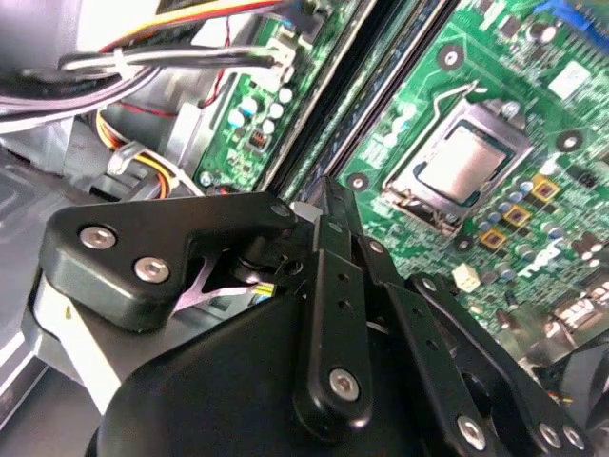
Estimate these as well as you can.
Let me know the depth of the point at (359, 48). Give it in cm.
16.7 centimeters
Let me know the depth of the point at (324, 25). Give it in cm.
16.6 centimeters
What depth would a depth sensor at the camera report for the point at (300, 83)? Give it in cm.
17.7 centimeters
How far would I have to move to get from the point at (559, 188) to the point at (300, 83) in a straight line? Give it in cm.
14.6 centimeters
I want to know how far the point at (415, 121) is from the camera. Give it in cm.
18.6 centimeters
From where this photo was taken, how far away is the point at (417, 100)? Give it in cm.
18.1 centimeters
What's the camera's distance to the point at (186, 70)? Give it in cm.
19.9 centimeters
